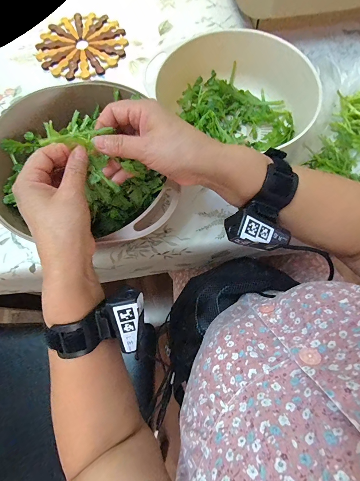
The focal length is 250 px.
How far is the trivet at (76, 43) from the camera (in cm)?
53.4
